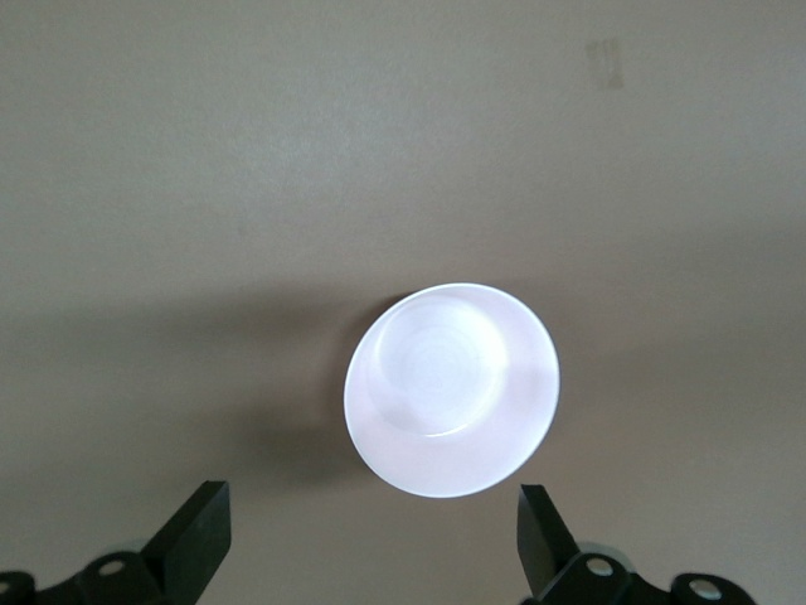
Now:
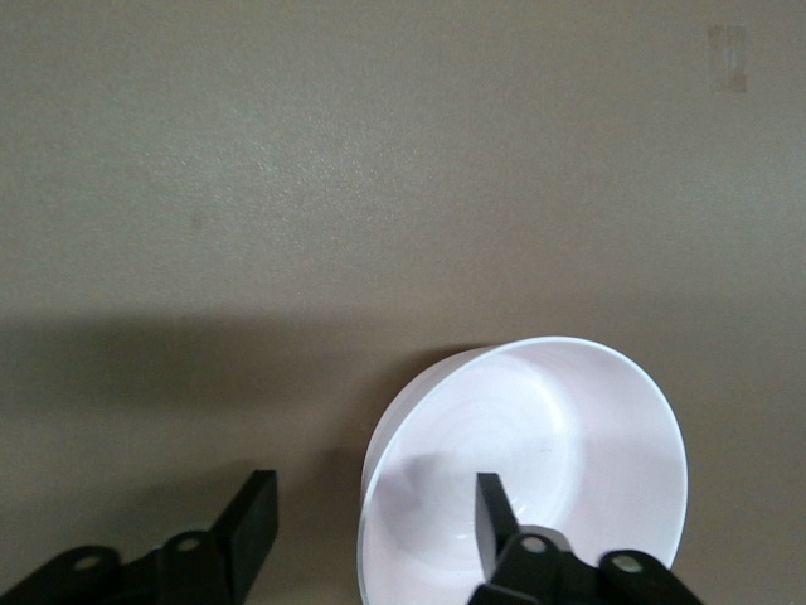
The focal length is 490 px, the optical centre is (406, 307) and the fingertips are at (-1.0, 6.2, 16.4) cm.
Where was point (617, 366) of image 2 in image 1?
[509, 303]
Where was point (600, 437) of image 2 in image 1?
[515, 349]
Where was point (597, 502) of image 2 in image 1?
[516, 389]
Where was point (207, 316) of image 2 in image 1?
[253, 286]
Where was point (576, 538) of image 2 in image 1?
[504, 414]
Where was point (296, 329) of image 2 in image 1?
[306, 290]
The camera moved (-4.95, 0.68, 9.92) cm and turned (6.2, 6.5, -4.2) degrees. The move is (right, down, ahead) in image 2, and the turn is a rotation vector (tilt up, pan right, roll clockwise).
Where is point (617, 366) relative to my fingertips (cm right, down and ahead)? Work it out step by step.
Same point in image 1: (509, 303)
Lens distortion: small
Corrected for the turn = (509, 303) rotated by (-6.2, -6.5, 4.2) degrees = (451, 361)
Shift in x = 451 − 617 = -166 px
Pixels from centre = 451 − 406 = 45 px
Depth = (focal length × move right − pixels from centre × move ahead) / shift = (490 × (-4.95) − 45 × 9.92) / (-166) = (-2425.5 − 446.4) / (-166) = -2871.9 / (-166) = 17.3 cm
Right of the camera = (x − centre x) × depth / focal length = (617 − 406) × 17.3 / 490 = 7.4 cm
Down from the camera = (y − centre y) × depth / focal length = (366 − 307) × 17.3 / 490 = 2.1 cm
From the fingertips = (right, down, depth) − fingertips = (7.4, 2.1, 17.3) − (-1.0, 6.2, 16.4) = (8.4, -4.1, 0.9) cm
Would the fingertips close on that exact spot? no
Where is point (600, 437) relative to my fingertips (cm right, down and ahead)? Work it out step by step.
Same point in image 1: (515, 349)
Lens distortion: small
Corrected for the turn = (515, 349) rotated by (-6.2, -6.5, 4.2) degrees = (454, 408)
Shift in x = 454 − 600 = -146 px
Pixels from centre = 454 − 406 = 48 px
Depth = (focal length × move right − pixels from centre × move ahead) / shift = (490 × (-4.95) − 48 × 9.92) / (-146) = (-2425.5 − 476.16) / (-146) = -2901.66 / (-146) = 19.9 cm
Right of the camera = (x − centre x) × depth / focal length = (600 − 406) × 19.9 / 490 = 7.9 cm
Down from the camera = (y − centre y) × depth / focal length = (437 − 307) × 19.9 / 490 = 5.3 cm
From the fingertips = (right, down, depth) − fingertips = (7.9, 5.3, 19.9) − (-1.0, 6.2, 16.4) = (8.9, -0.9, 3.5) cm
Would the fingertips close on that exact spot? no
